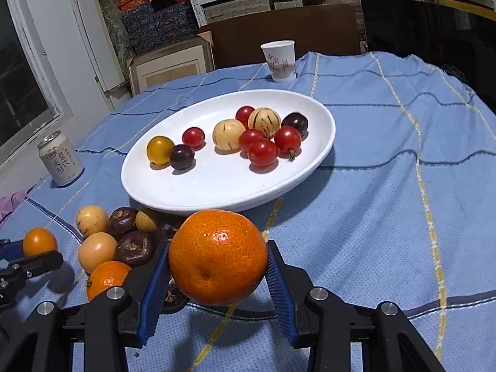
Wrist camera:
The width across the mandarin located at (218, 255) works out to 4.5 centimeters.
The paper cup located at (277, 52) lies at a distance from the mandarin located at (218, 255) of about 46.6 centimeters.
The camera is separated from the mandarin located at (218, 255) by 10.0 centimeters.
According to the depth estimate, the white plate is 25.8 centimeters from the camera.
